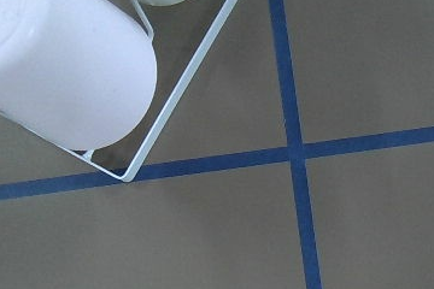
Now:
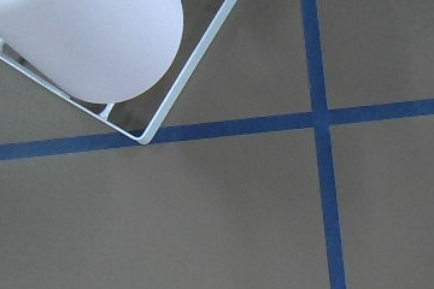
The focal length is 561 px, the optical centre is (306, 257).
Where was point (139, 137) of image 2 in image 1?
[121, 176]
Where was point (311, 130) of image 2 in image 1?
[287, 164]
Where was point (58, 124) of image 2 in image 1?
[44, 165]
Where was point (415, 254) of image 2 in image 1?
[391, 280]
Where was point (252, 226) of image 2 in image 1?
[233, 258]
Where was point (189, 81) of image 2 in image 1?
[169, 120]
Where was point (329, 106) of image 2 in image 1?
[304, 141]
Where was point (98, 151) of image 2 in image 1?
[83, 189]
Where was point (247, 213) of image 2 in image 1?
[228, 245]
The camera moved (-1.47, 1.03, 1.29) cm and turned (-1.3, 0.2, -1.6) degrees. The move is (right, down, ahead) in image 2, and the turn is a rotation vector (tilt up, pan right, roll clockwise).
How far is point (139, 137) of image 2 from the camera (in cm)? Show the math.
In image 1: (121, 176)
Lens distortion: small
With the camera's turn undone = (121, 176) rotated by (1.3, -0.2, 1.6) degrees = (121, 158)
Disparity in y = 158 - 137 = 21 px
Pixels from centre = 158 - 257 = -99 px
Depth = (focal length * move down - pixels from centre * move ahead) / disparity = (561 * 1.03 - (-99) * 1.29) / 21 = (577.83 - (-127.71)) / 21 = 705.54 / 21 = 33.6 cm
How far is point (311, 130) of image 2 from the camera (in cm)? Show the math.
In image 1: (287, 164)
Lens distortion: small
With the camera's turn undone = (287, 164) rotated by (1.3, -0.2, 1.6) degrees = (288, 150)
Disparity in x = 288 - 311 = -23 px
Pixels from centre = 288 - 306 = -18 px
Depth = (focal length * move right - pixels from centre * move ahead) / disparity = (561 * (-1.47) - (-18) * 1.29) / (-23) = (-824.67 - (-23.22)) / (-23) = -801.45 / (-23) = 34.8 cm
